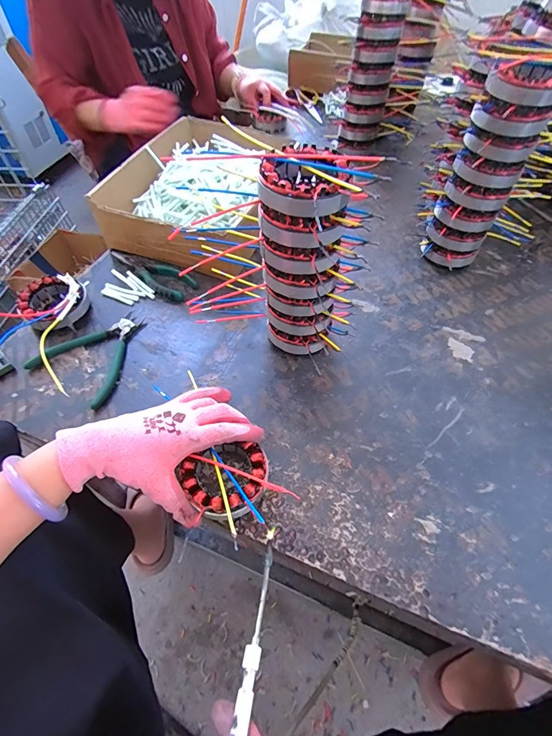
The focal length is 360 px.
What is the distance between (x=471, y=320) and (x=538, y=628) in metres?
0.372

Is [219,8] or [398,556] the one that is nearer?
[398,556]

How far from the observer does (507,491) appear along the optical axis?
1.246 feet

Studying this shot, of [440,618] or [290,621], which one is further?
[290,621]

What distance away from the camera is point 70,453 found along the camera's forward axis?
29.8cm

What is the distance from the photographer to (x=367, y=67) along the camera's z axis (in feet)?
2.311

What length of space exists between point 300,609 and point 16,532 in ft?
2.205

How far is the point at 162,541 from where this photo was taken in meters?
0.688

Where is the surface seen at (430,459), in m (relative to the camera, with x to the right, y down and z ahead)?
(0.172, 0.101, 0.402)

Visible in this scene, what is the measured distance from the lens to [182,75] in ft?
2.992

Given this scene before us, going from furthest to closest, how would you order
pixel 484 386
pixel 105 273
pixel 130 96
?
pixel 130 96 > pixel 105 273 > pixel 484 386

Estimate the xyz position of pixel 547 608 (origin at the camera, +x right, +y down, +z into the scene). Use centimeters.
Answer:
(23.8, 21.2, 31.8)

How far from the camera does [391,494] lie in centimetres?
37.9

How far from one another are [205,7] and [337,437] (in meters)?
1.128

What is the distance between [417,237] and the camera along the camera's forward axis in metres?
0.630

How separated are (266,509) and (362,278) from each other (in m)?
0.397

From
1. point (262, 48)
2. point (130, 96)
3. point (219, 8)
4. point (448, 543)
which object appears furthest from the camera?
point (219, 8)

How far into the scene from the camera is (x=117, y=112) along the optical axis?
2.484 feet

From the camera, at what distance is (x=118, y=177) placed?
58.3 centimetres

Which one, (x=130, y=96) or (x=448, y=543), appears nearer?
(x=448, y=543)

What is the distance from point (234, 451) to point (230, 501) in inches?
2.58

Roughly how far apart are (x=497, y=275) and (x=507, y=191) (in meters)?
0.132

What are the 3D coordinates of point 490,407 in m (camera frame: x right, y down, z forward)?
(0.261, 0.049, 0.442)
